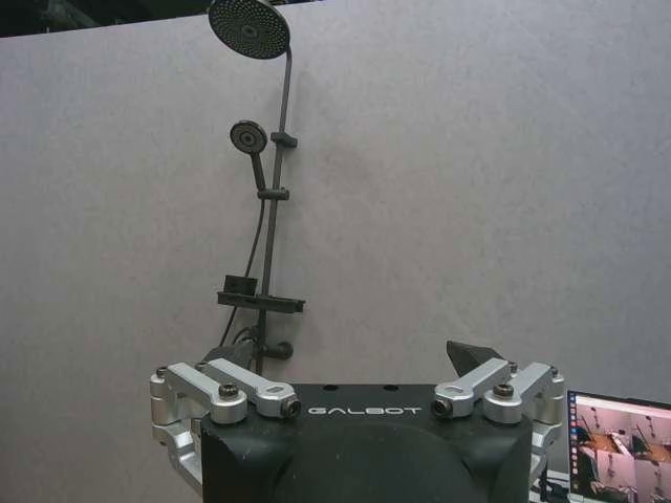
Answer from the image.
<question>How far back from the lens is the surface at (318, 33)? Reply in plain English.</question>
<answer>I'd estimate 1.45m.</answer>
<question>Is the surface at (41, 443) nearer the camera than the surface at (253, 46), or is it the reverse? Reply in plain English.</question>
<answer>I'd say the surface at (253, 46).</answer>
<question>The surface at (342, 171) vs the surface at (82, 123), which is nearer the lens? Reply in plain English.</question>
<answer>The surface at (342, 171) is in front.</answer>
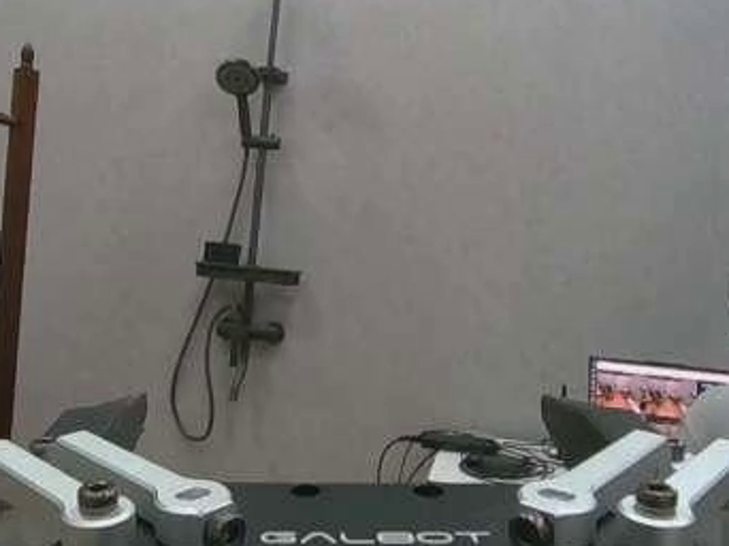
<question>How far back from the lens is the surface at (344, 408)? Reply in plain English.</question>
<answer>I'd estimate 2.35m.</answer>
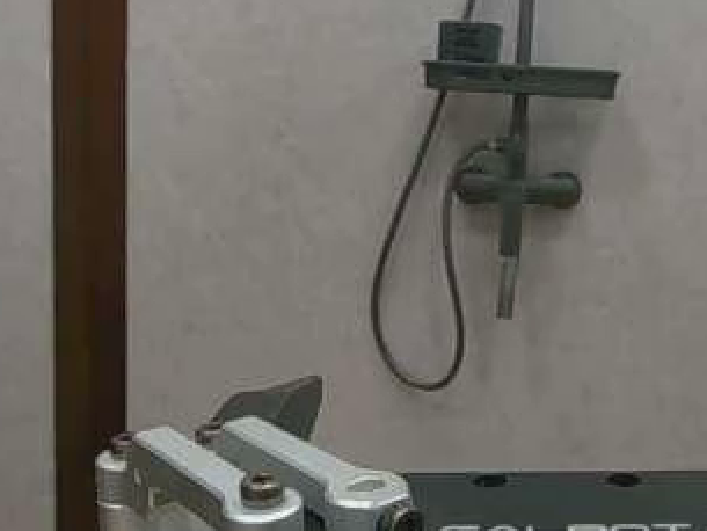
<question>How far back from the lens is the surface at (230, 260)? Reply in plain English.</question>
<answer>I'd estimate 1.54m.</answer>
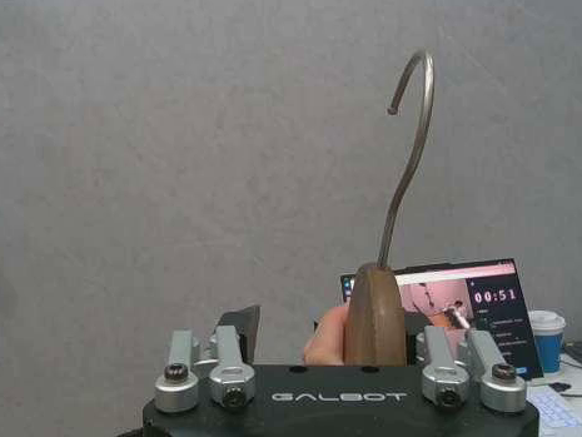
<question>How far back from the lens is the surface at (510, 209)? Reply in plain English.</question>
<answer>I'd estimate 1.12m.</answer>
